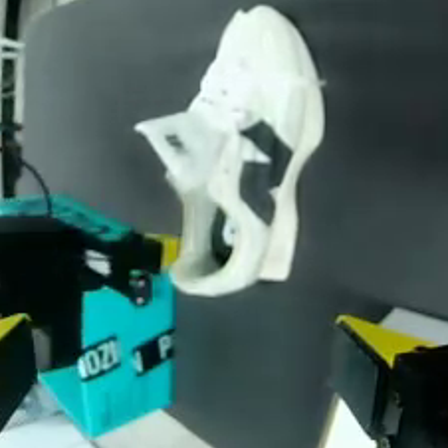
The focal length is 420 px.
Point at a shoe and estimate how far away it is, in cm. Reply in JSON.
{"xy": [234, 153], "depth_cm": 37.5}
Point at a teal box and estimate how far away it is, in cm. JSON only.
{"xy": [119, 381], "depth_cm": 53.4}
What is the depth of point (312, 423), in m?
0.414
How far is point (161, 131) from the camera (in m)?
0.349
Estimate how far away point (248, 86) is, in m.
0.383
